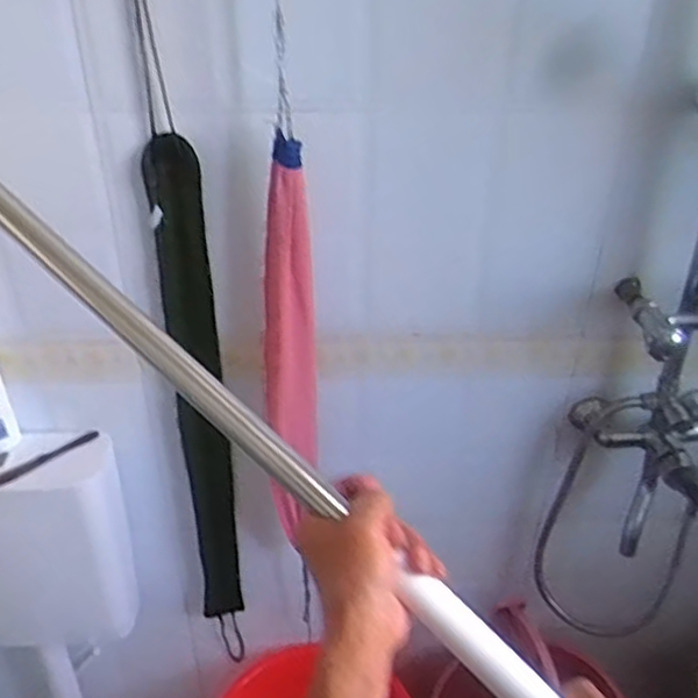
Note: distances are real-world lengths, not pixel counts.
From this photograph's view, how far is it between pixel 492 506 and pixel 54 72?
2.764ft

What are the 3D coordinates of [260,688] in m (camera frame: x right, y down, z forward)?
(-0.148, 0.566, 1.226)

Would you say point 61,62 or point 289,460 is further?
point 61,62

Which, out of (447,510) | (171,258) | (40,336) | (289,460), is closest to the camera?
(289,460)

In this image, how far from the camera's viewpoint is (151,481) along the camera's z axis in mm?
1119

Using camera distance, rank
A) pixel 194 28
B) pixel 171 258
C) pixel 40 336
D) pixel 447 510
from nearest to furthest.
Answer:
pixel 194 28
pixel 171 258
pixel 40 336
pixel 447 510

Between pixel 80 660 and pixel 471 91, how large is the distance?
1.140 metres

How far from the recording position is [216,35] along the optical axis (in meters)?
0.761

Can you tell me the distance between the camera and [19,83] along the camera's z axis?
79.1 cm

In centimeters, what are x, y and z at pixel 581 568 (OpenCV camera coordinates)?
(37.3, 35.2, 117.9)

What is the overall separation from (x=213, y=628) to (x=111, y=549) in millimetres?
298

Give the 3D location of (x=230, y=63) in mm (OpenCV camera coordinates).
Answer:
(-125, -303, 779)

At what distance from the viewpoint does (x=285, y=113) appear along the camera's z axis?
767 millimetres

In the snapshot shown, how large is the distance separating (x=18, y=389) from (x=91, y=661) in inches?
23.66

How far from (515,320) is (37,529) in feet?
2.370

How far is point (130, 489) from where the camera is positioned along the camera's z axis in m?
1.098

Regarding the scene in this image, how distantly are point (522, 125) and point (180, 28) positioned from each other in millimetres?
397

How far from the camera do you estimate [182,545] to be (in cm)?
120.7

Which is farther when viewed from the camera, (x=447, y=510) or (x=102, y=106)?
(x=447, y=510)

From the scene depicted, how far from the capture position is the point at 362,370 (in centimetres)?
97.6

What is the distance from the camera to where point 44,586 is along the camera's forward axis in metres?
1.123

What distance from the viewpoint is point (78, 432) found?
103.2 cm

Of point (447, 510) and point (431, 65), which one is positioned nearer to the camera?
point (431, 65)
